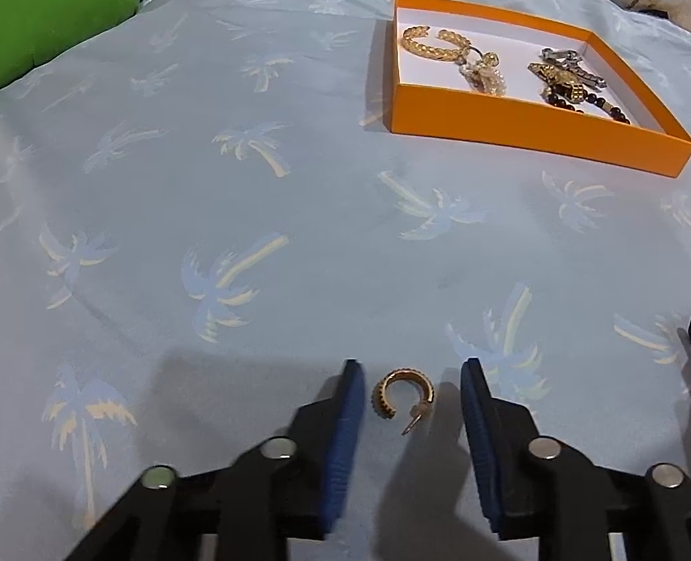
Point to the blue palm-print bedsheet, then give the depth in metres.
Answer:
(210,230), 0.171 metres

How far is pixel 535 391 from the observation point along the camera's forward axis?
5.06 inches

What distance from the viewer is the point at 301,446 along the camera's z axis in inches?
3.29

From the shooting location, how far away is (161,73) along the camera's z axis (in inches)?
10.46

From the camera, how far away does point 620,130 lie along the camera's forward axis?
0.193m

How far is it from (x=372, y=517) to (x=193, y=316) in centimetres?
9.3

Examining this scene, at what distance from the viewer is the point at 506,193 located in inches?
7.51

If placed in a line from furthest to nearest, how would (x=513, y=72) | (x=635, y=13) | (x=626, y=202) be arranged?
1. (x=635, y=13)
2. (x=513, y=72)
3. (x=626, y=202)

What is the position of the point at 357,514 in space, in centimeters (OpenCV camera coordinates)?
(0.1, 6.8, 10.6)

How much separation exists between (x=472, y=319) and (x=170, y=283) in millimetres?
117

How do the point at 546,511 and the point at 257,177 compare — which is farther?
the point at 257,177

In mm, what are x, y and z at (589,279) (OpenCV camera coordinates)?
(106, 1, 158)

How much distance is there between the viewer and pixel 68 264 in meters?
0.157

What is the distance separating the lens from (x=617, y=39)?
0.325m

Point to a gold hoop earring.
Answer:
(402, 403)

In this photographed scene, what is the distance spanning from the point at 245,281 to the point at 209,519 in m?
0.099

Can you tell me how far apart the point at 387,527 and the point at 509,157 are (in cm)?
19.4

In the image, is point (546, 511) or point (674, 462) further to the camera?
point (674, 462)

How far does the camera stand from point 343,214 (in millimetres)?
178
